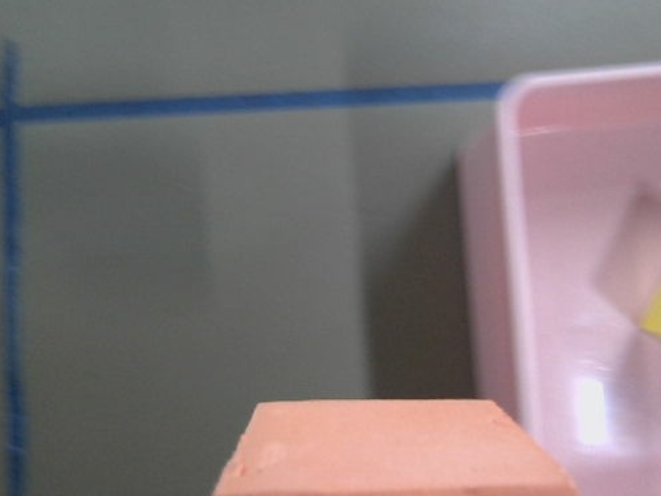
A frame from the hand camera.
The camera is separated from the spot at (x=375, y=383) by 33.7 cm.
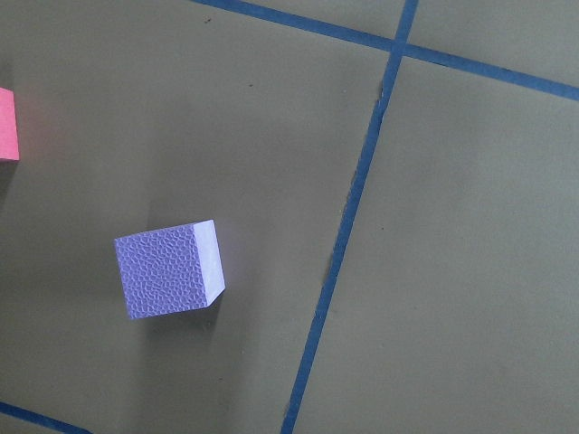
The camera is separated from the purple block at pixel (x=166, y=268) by 30.1 cm.
